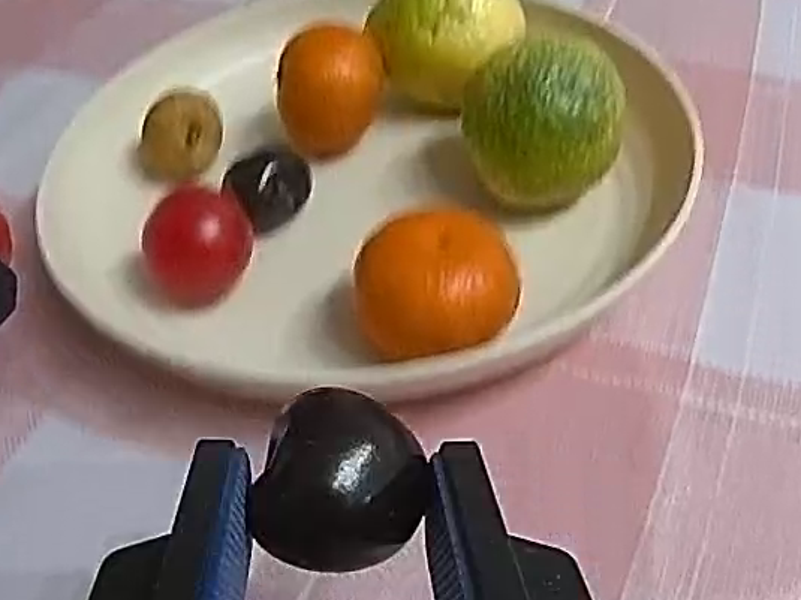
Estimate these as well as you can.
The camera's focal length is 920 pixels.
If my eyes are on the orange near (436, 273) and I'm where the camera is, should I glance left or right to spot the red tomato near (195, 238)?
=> Left
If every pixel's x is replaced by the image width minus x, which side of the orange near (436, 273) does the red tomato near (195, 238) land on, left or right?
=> Right
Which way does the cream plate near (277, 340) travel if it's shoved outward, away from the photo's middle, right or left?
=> Left
